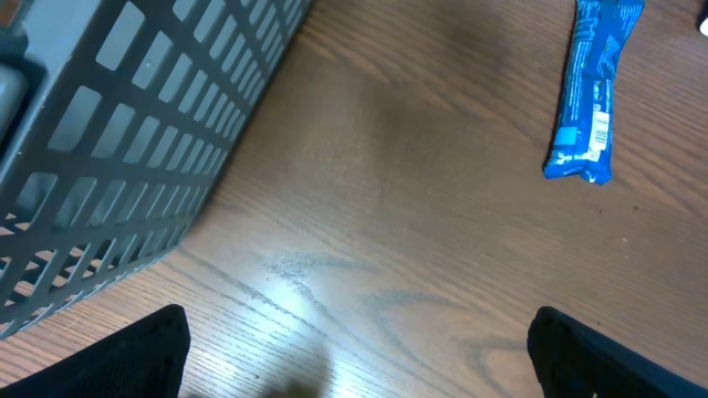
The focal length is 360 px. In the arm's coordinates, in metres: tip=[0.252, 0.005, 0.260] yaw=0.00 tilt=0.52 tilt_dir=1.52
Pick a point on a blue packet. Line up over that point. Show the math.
Blue packet: pixel (605, 17)
Where the gripper would land: (346, 248)
Error right in the picture ~ 0.255 m
Error up in the picture ~ 0.235 m
Picture right, in the arm's axes = (cos(yaw), sin(yaw)) = (cos(0.00), sin(0.00)) = (1.000, 0.000)
Picture up, in the arm's axes = (-sin(yaw), cos(yaw)) = (0.000, 1.000)
Move = error right * picture right + error up * picture up = 0.255 * (1.000, 0.000) + 0.235 * (0.000, 1.000) = (0.255, 0.235) m
New position = tip + move = (0.252, 0.005) + (0.255, 0.235) = (0.507, 0.240) m
Length of the move = sqrt(0.255**2 + 0.235**2) = 0.347 m
Lined up before moving (within 0.02 m)? 0.347 >= 0.02, so no
